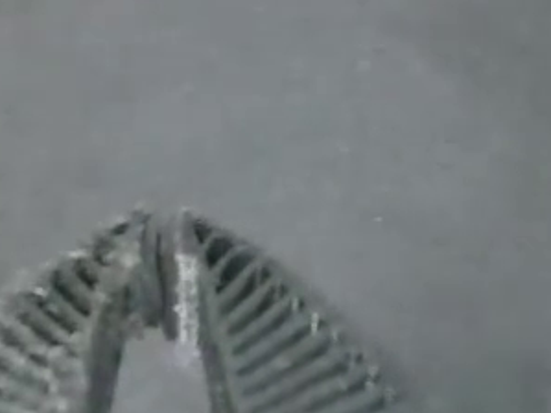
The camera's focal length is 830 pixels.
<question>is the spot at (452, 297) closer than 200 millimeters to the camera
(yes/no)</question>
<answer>No.</answer>
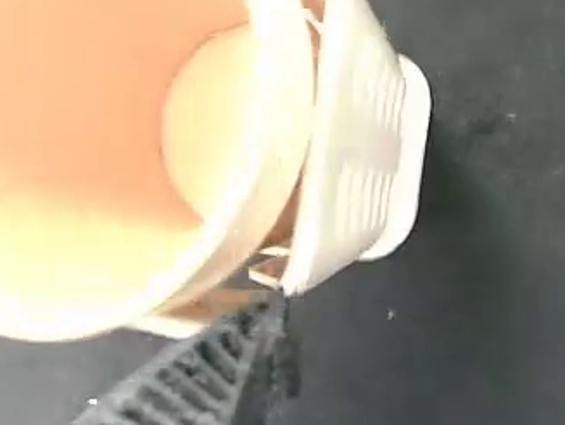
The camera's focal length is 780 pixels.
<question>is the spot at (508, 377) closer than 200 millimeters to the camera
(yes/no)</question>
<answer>No.</answer>
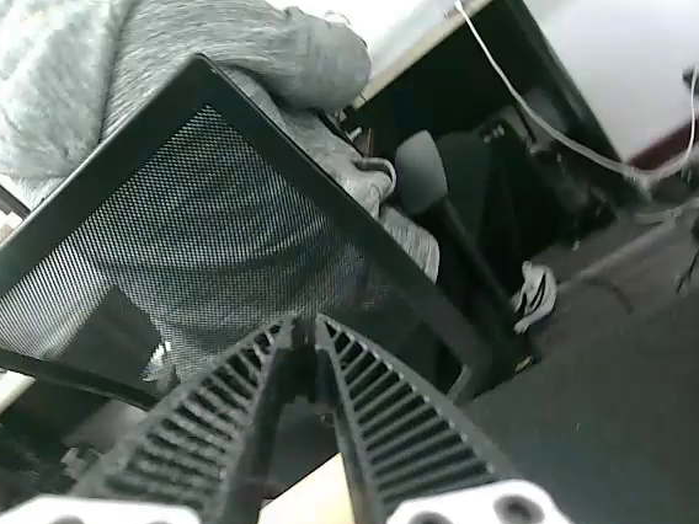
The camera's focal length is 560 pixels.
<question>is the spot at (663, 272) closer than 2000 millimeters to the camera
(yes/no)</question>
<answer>Yes.</answer>
